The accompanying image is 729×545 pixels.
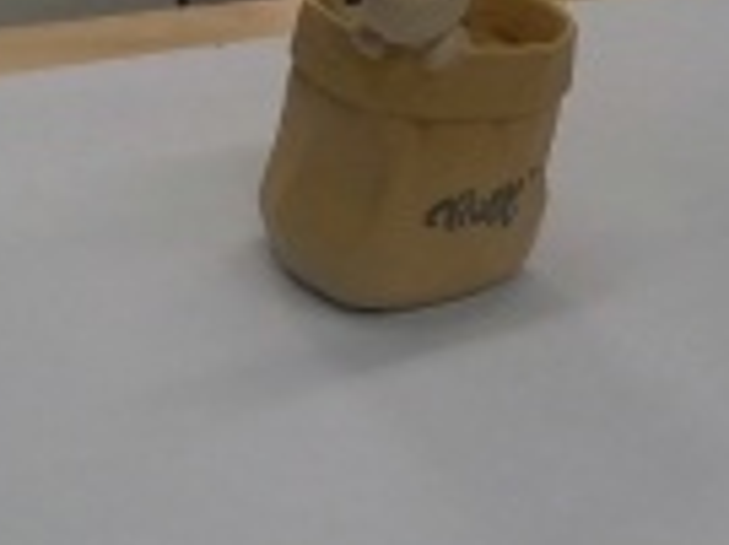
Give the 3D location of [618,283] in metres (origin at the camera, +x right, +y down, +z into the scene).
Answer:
(0.079, 0.004, 0.367)

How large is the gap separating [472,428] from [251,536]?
70 millimetres

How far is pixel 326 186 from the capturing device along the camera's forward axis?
32.3 cm

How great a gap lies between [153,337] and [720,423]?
0.500 ft

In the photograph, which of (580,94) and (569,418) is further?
(580,94)

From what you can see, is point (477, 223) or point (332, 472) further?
point (477, 223)

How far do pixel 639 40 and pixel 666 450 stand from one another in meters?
0.318

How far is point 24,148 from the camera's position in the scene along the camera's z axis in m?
0.401

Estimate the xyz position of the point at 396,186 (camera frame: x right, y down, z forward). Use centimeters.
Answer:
(0.9, -2.2, 31.3)

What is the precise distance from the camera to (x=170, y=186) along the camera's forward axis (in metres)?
0.389

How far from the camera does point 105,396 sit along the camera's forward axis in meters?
0.288

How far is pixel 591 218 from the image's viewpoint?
0.404 meters

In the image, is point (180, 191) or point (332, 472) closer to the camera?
point (332, 472)

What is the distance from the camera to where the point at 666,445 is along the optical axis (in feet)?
0.976

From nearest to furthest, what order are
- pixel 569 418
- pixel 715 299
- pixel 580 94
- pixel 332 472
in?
pixel 332 472, pixel 569 418, pixel 715 299, pixel 580 94

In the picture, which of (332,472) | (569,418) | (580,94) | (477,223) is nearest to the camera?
(332,472)

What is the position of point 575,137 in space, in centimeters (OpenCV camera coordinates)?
(8.2, -5.2, 46.1)

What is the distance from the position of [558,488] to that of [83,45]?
0.345 metres

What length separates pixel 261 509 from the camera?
0.852 feet

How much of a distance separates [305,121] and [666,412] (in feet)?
0.411

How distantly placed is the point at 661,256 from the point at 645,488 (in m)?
0.123

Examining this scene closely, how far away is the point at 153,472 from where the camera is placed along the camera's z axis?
266 mm

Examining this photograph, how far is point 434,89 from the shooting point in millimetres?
302
